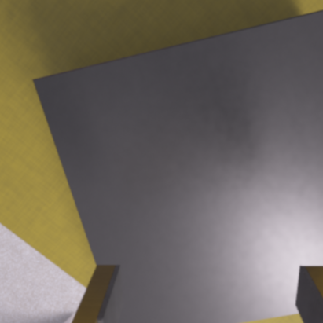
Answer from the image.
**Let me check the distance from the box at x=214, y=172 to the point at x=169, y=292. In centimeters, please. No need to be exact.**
9 centimeters.

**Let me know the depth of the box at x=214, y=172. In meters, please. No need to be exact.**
0.20 meters.

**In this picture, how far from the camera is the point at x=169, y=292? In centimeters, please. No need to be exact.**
22 centimeters.

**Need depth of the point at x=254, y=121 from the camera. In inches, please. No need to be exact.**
7 inches.

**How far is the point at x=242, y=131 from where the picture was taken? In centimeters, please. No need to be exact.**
19 centimeters.

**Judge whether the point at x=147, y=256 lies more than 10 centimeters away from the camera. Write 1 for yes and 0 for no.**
1

